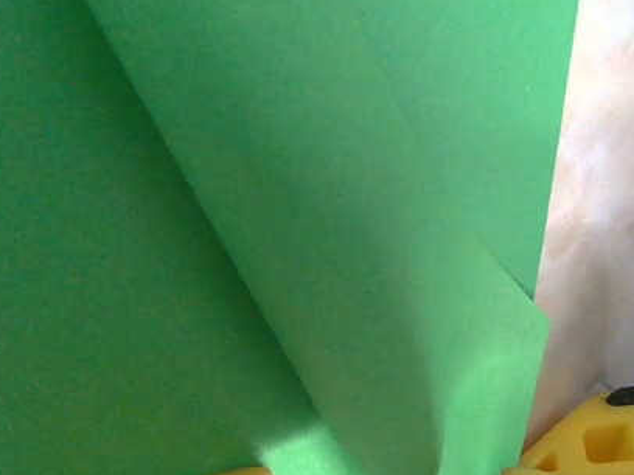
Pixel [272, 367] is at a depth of 8.5 cm.
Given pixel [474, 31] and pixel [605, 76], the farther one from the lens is pixel [605, 76].
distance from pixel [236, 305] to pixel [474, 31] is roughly 5.1 cm
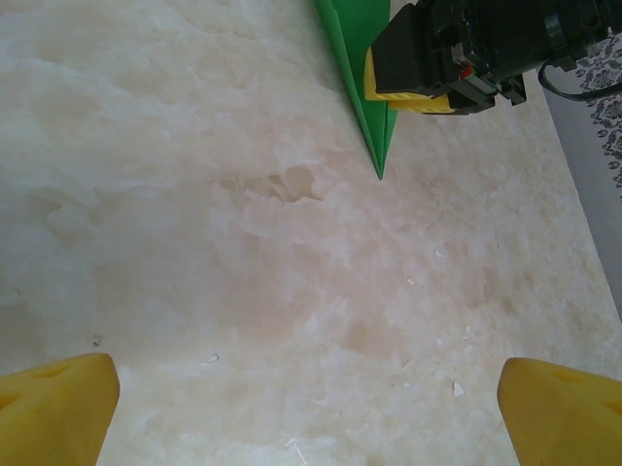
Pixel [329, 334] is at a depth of 25.3 cm.
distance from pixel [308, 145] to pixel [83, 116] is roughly 14.9 cm
